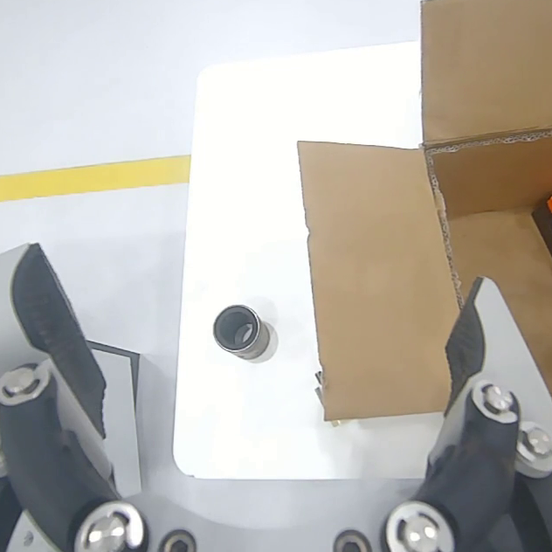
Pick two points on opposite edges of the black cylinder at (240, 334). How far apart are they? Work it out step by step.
Physical size ≈ 4.8 cm
Edges: (226, 350), (258, 316)
Apparent size = sqrt((258 - 226)^2 + (350 - 316)^2) = 47 px
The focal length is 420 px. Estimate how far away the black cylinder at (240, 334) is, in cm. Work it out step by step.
Distance = focal length * physical size / apparent size = 420 * 4.8 / 47 = 42.9 cm
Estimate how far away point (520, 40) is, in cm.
33.4
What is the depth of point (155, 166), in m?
1.333
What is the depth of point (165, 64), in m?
1.482
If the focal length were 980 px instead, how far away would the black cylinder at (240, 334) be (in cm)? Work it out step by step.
Distance = focal length * physical size / apparent size = 980 * 4.8 / 47 = 100.1 cm
